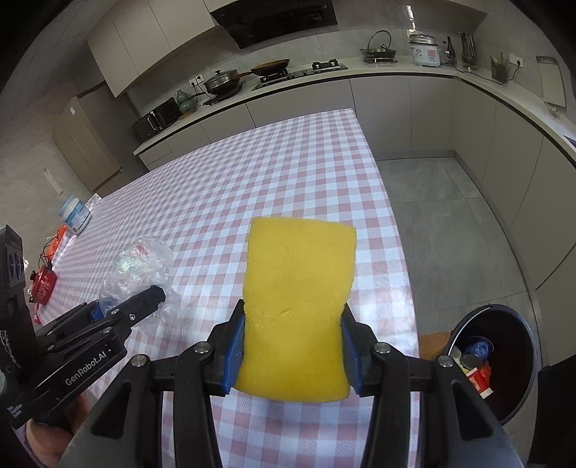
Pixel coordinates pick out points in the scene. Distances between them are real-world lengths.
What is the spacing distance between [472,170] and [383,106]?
842mm

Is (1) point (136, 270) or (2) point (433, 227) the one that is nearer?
(1) point (136, 270)

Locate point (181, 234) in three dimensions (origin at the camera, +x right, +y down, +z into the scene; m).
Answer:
(-0.177, -0.022, 0.329)

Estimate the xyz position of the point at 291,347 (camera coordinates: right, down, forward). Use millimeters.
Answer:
(0, 46, 96)

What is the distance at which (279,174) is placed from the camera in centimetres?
34.3

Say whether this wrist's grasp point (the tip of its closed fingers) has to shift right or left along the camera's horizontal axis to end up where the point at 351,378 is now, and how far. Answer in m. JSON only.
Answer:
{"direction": "right", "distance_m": 0.023}

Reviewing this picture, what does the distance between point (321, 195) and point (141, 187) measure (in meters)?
0.62

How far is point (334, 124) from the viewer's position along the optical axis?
0.41 metres

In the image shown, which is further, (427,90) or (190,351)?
(427,90)

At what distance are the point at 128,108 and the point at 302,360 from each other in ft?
9.70

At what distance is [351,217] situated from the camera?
243 millimetres

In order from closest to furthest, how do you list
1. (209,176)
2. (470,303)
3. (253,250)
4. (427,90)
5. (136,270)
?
1. (253,250)
2. (136,270)
3. (209,176)
4. (470,303)
5. (427,90)

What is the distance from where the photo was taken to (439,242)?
1.09m

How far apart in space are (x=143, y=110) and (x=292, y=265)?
116.07 inches

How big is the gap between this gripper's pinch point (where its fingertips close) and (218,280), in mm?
143

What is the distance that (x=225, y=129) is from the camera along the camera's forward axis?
1560mm

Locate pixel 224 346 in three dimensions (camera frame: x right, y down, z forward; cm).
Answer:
(-2.6, 3.9, 7.8)

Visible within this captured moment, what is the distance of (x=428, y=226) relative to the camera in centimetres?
117.0

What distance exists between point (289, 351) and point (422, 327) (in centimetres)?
104.6

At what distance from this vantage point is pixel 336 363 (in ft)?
0.30

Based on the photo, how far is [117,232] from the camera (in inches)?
17.66

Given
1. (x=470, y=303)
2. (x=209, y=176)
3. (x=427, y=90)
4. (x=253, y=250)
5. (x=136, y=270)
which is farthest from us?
(x=427, y=90)

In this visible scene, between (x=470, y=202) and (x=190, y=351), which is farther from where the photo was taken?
(x=470, y=202)

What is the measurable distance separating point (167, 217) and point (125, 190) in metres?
0.53

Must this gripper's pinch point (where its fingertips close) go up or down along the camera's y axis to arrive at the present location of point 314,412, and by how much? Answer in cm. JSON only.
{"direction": "down", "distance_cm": 8.9}

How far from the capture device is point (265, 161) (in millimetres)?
388

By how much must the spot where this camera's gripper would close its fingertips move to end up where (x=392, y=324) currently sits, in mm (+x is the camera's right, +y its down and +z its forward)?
(83, 26, 31)
